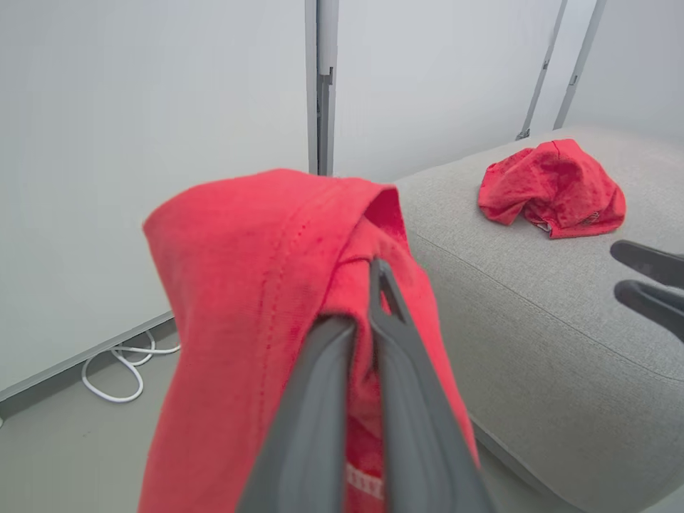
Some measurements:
Please estimate how far the fabric at (256, 271) lies from the spot at pixel (102, 444).
They're about 0.70 meters apart.
Need the closer of the spot at pixel (615, 371) and the fabric at (256, 271) to the camera.
The closer one is the fabric at (256, 271).
Tell me how far it is between the spot at pixel (270, 57) and the spot at pixel (615, 371).
The distance is about 0.69 meters.
What depth would a depth sensor at the camera report for the spot at pixel (270, 57)?
Roughly 0.62 meters from the viewpoint.
Does the camera see the spot at pixel (102, 444) at a greater distance than the spot at pixel (300, 270)?
yep
Judging from the image, how far is the spot at pixel (132, 374) from the spot at pixel (300, 270)?
My estimate is 0.77 meters.
Ranking the spot at pixel (563, 439) and the spot at pixel (136, 450) by distance from the camera, which comes out farther?
The spot at pixel (136, 450) is the more distant one.
